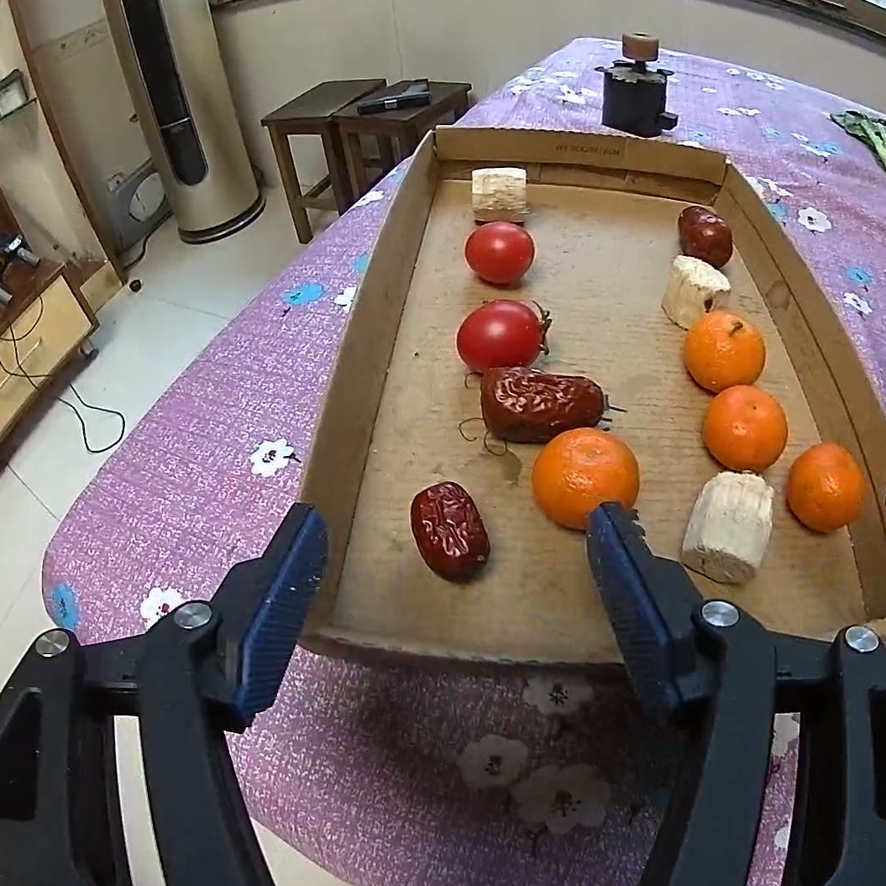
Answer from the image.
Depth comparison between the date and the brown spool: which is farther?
the brown spool
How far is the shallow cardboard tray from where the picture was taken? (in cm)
26.5 cm
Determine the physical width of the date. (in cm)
2.1 cm
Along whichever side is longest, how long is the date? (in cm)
3.2 cm
